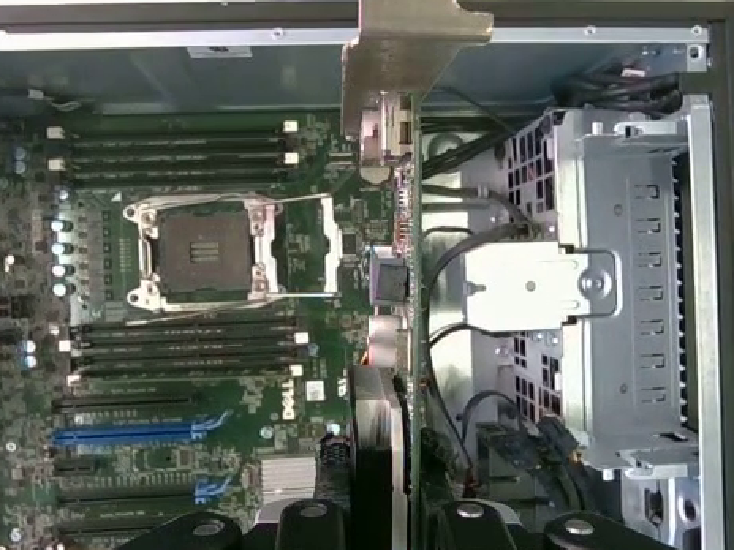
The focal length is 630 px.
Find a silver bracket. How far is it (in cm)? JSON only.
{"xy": [522, 283], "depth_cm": 34.1}
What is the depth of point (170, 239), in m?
0.404
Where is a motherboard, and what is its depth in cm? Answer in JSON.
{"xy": [160, 283], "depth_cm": 40.3}
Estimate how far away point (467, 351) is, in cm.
43.5
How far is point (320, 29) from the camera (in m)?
0.264
